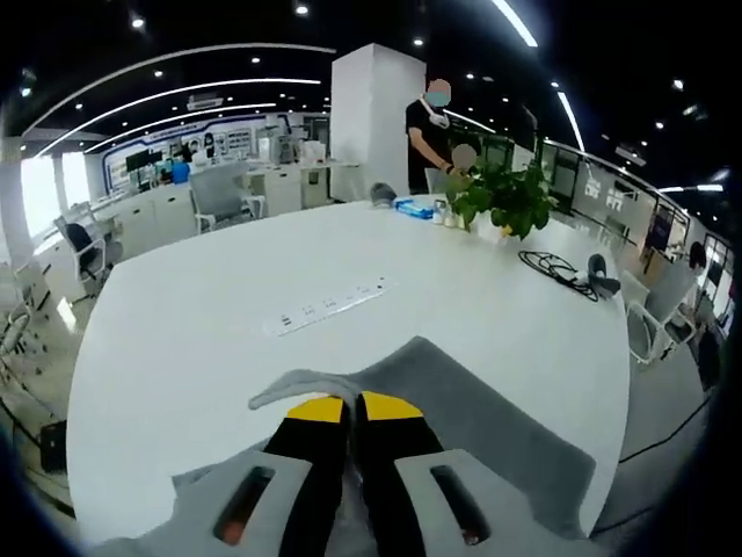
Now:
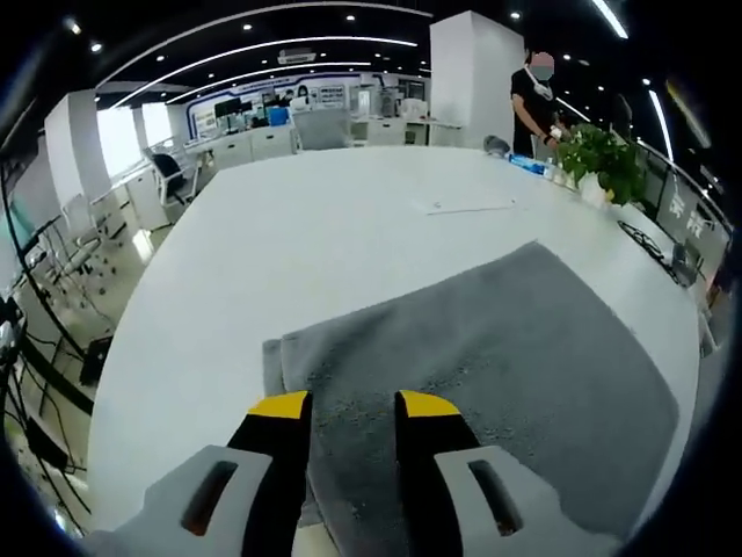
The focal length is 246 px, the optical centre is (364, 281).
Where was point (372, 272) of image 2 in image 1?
[215, 428]
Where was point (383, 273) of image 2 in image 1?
[222, 429]
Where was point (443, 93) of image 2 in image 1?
[343, 131]
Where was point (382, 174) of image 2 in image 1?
[241, 280]
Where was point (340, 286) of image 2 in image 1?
[194, 443]
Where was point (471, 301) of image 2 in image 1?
hidden
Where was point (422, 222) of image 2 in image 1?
[261, 357]
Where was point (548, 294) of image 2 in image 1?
hidden
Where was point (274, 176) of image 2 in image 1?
[152, 288]
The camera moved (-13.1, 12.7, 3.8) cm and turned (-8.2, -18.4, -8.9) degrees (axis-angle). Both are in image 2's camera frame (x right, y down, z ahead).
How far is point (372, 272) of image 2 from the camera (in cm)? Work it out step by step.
Match in image 1: (215, 428)
Lens distortion: too large to triangulate
Depth by eye: about 24.9 cm
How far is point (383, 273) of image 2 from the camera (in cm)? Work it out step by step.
Match in image 1: (222, 429)
Lens distortion: too large to triangulate
Depth by eye: about 24.8 cm
